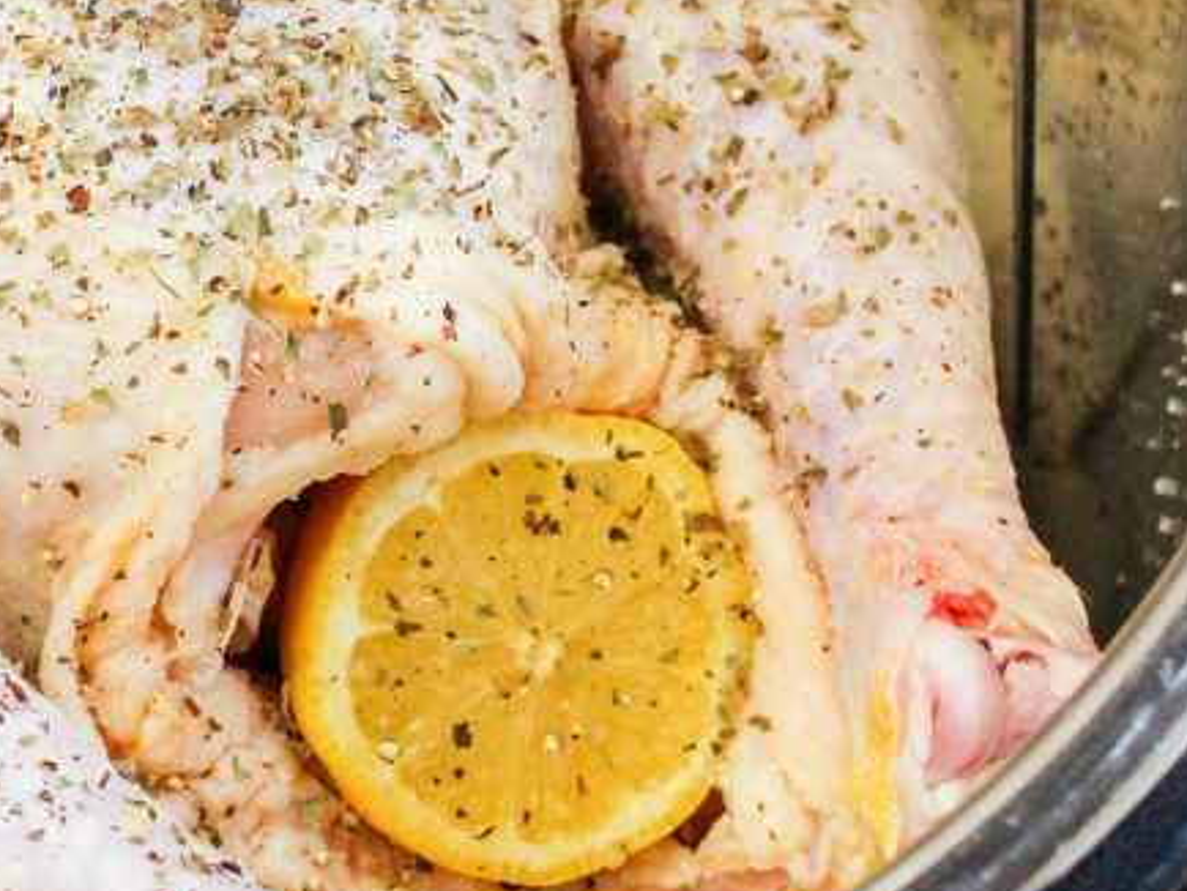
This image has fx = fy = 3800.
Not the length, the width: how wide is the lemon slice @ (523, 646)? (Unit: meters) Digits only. 0.055
